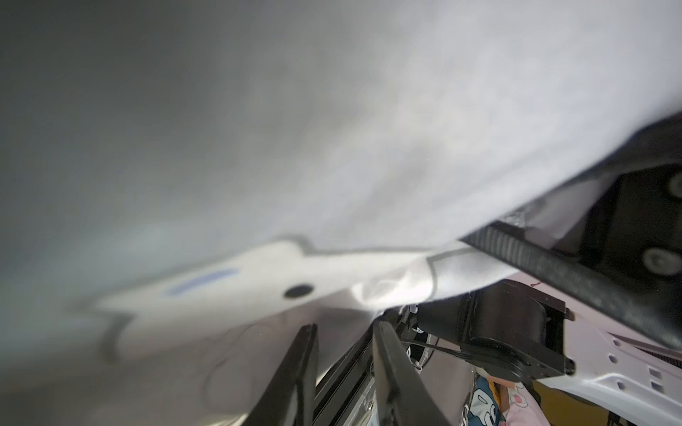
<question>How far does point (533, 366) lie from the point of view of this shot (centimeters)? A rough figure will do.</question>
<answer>~22 centimeters.</answer>
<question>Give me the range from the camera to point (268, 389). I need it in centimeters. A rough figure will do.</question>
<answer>~6 centimeters.</answer>
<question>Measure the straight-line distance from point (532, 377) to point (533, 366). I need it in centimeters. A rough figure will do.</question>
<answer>~1 centimeter.</answer>
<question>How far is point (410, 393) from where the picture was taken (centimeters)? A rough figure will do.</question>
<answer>~6 centimeters.</answer>
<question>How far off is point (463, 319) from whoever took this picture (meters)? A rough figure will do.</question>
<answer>~0.26 meters.</answer>
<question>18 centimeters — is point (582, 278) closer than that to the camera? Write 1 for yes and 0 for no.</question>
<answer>1</answer>
